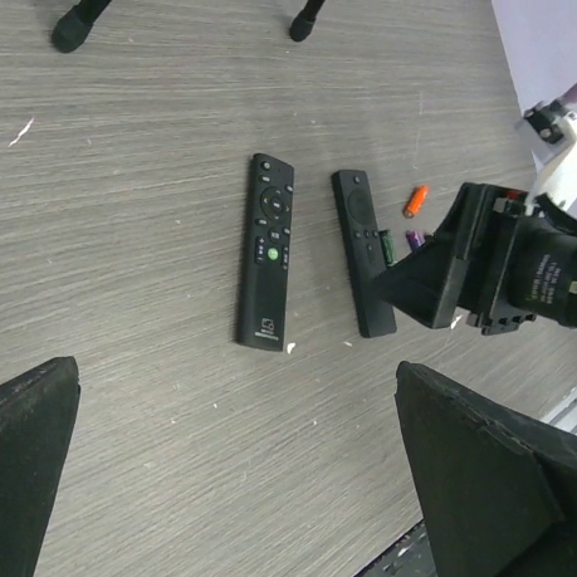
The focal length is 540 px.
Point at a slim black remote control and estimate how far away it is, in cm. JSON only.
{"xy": [376, 321], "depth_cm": 47.7}
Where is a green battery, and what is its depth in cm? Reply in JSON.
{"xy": [384, 233], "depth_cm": 51.2}
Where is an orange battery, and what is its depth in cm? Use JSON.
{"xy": [416, 200], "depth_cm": 54.5}
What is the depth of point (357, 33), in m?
0.54
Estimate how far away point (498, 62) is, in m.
0.72
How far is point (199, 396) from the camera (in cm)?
37.3
